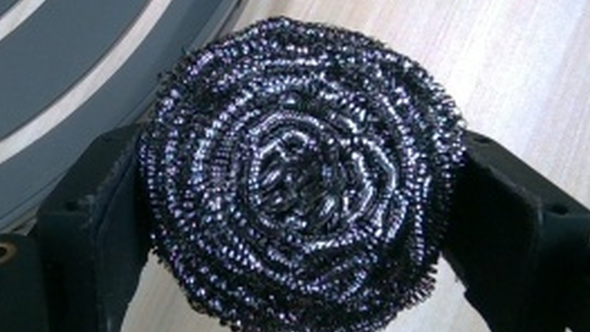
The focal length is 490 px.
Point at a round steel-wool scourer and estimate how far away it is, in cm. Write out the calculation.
Position in the image: (303, 151)
Endpoints: (142, 146), (446, 218)
Apparent size = sqrt((446 - 142)**2 + (218 - 146)**2) = 312 px
Physical size ~ 5.4 cm
Distance = focal length * physical size / apparent size = 490 * 5.4 / 312 = 8.5 cm
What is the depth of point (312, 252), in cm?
8.0
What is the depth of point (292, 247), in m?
0.080
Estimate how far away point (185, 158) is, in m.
0.082
